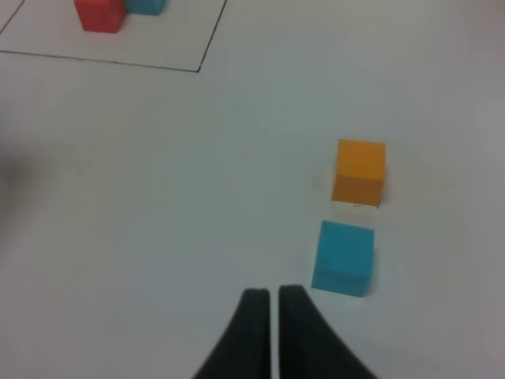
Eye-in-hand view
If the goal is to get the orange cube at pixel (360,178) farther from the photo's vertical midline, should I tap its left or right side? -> Left.
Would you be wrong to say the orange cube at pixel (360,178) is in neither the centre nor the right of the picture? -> Yes.
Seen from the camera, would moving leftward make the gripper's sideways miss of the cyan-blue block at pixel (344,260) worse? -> Yes.
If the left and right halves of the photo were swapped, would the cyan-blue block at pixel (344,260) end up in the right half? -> No.
